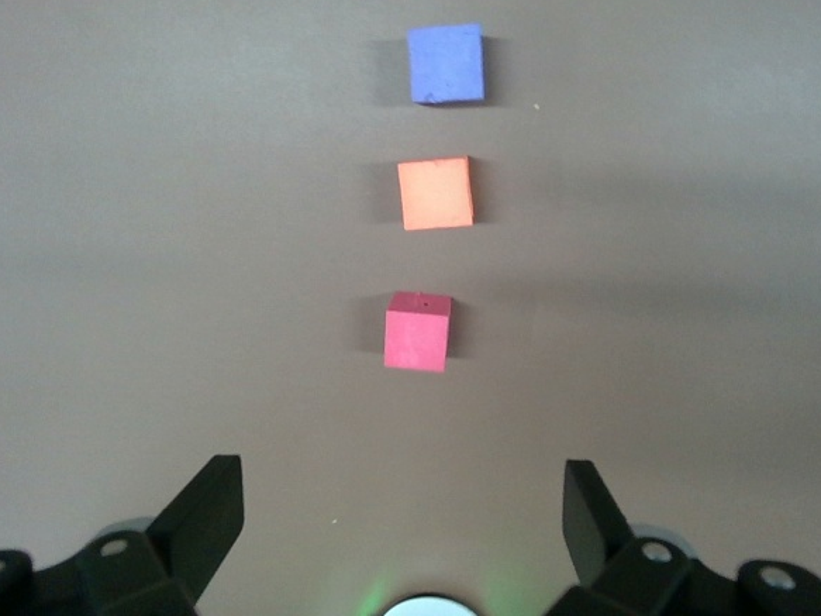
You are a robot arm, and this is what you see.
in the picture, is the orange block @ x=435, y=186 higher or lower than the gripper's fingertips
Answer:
The orange block @ x=435, y=186 is higher in the picture.
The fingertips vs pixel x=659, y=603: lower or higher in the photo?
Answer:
The fingertips are higher in the photo.
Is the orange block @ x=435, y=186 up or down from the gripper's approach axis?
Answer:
In the gripper's own frame, pointing straight at the orange block @ x=435, y=186 requires the gripper to move up.
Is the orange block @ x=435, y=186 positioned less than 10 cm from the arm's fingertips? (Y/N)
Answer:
N
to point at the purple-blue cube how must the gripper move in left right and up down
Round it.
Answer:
About 1 cm to the right and 23 cm up.
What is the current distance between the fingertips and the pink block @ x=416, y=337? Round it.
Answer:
It measures 36 cm.
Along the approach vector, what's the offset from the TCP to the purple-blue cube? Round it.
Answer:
Close to 31 cm.
